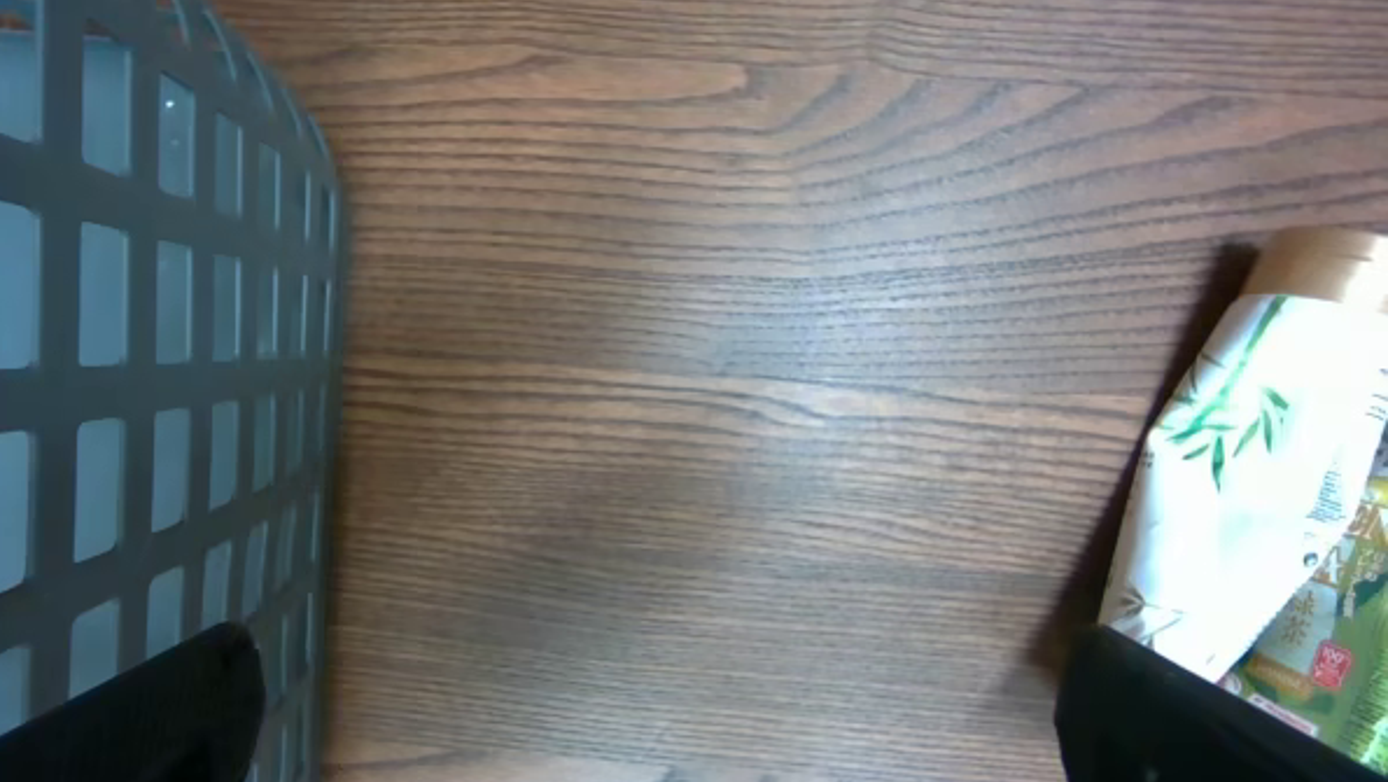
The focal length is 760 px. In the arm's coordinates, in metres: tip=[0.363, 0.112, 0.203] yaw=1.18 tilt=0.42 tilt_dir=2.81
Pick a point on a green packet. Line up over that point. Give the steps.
Green packet: at (1312, 668)
Going straight down, the gripper lands at: (658, 466)
Error right in the image ≈ 0.232 m
Error up in the image ≈ -0.065 m
Image right, in the arm's axes = (cos(yaw), sin(yaw)) = (cos(1.18), sin(1.18)) = (0.381, 0.925)
Image up, in the arm's axes = (-sin(yaw), cos(yaw)) = (-0.925, 0.381)
Move = error right × image right + error up × image up = 0.232 × (0.381, 0.925) + (-0.065) × (-0.925, 0.381) = (0.149, 0.190) m
Goal = tip + move = (0.363, 0.112) + (0.149, 0.190) = (0.512, 0.302) m
Distance to move = √(0.149² + 0.190²) = 0.241 m
Lined up before moving (within 0.02 m)? 0.241 ≥ 0.02, so no
